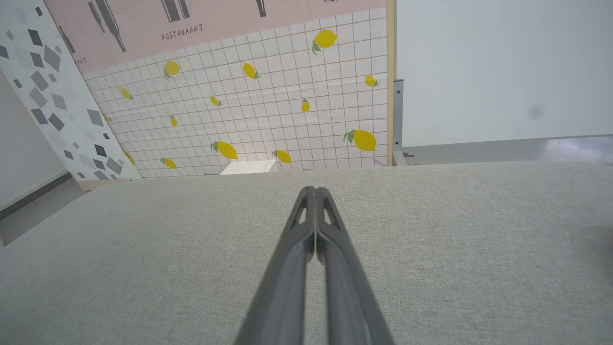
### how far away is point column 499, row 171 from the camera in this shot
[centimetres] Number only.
33.8

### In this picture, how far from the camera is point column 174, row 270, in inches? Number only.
10.4

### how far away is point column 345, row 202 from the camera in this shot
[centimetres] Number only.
31.8

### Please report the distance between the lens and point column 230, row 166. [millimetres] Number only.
1040

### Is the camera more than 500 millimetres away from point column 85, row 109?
Yes

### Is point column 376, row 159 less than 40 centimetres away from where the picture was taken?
No

